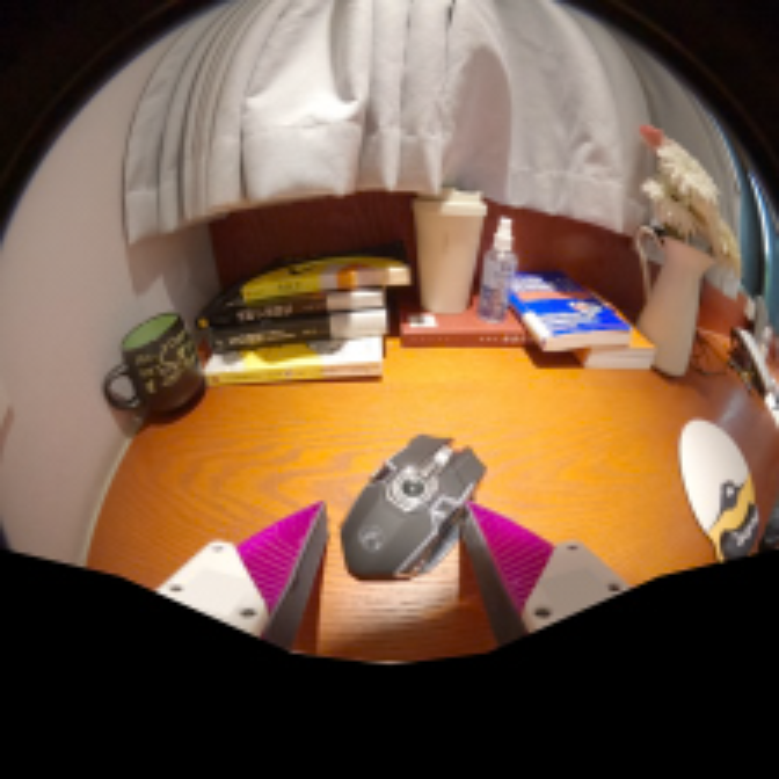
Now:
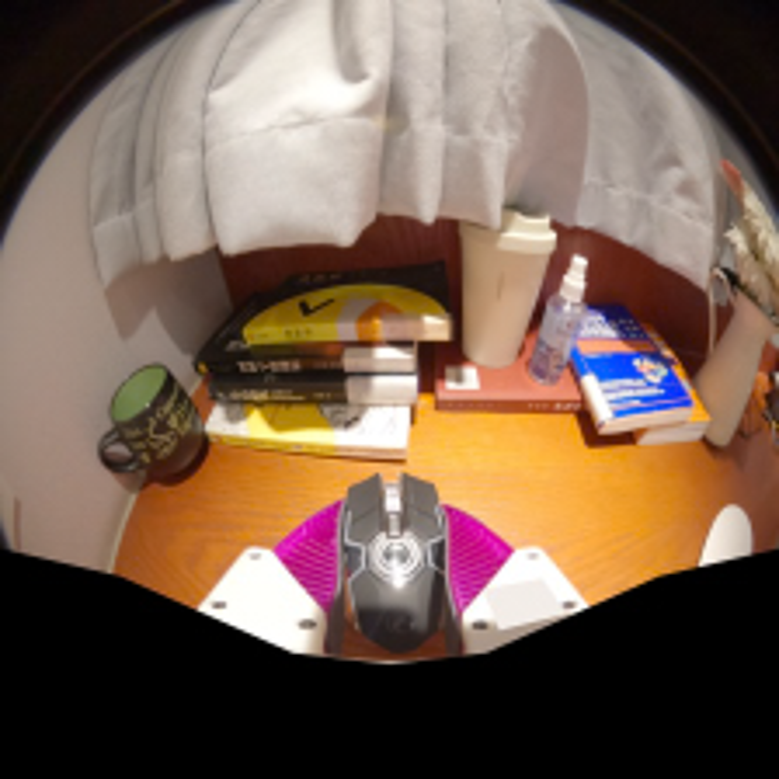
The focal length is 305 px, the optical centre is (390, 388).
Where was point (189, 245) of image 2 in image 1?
[226, 197]
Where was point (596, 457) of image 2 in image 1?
[545, 374]
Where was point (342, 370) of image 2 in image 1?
[326, 310]
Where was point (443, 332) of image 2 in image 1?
[404, 277]
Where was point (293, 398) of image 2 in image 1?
[285, 336]
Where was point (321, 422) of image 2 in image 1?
[309, 353]
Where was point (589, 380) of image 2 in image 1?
[529, 316]
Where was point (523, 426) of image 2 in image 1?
[477, 354]
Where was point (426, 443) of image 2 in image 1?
[397, 368]
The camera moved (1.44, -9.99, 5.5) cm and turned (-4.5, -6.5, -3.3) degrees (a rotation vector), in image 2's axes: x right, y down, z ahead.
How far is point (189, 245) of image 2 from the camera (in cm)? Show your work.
In image 1: (226, 197)
Lens distortion: too large to triangulate
Estimated depth ≈ 14.2 cm
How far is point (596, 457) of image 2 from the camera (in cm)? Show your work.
In image 1: (545, 374)
Lens distortion: too large to triangulate
Estimated depth ≈ 24.9 cm
